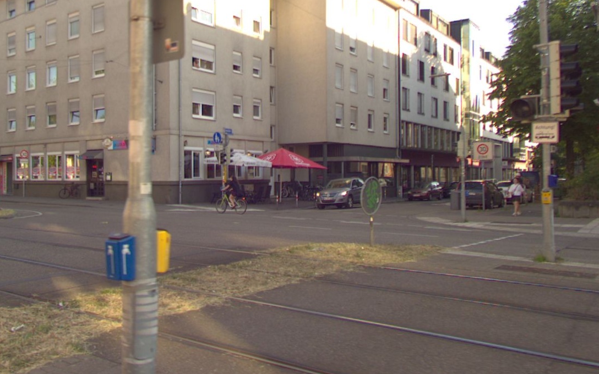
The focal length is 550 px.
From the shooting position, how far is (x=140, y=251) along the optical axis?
9.75 meters

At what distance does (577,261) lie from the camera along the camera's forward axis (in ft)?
33.2

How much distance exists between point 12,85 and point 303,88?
836 inches

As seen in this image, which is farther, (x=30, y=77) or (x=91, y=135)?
(x=30, y=77)

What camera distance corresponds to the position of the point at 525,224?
20.0 meters

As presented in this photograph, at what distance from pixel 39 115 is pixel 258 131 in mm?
14925

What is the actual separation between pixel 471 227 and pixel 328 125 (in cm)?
1930

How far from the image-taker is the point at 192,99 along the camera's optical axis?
100 ft

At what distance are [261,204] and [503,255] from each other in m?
25.0

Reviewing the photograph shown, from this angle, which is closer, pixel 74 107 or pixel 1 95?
pixel 74 107

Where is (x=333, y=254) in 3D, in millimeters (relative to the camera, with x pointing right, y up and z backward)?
(553, -1135, -9758)

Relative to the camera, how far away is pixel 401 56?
49138mm

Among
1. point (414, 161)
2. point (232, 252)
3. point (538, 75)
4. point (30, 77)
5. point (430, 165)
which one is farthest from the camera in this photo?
point (430, 165)

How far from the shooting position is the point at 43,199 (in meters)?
35.0

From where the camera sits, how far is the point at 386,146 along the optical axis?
151 feet

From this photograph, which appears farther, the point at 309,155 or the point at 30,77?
the point at 309,155

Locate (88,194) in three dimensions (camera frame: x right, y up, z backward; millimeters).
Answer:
(-13111, -523, -32715)

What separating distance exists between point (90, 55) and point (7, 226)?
65.7ft

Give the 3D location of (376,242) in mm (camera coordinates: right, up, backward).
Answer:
(1658, -1193, -12605)

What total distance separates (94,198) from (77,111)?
18.4 ft

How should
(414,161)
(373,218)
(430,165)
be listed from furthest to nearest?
(430,165), (414,161), (373,218)

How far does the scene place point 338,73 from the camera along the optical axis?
129 ft

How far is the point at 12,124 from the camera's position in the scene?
3877 cm
